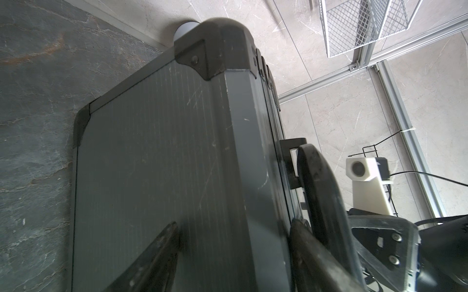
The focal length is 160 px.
Operator: Advance the TCP 5.9 centimeters along its approach direction: would it remain short of the black corner cap located at column 217, row 48?
[A] No
[B] Yes
Robot: [A]
Operator: Sideways, where's the black corner cap located at column 217, row 48 compared to the fingertips? In cm, please.
Robot: Left 0.9 centimeters
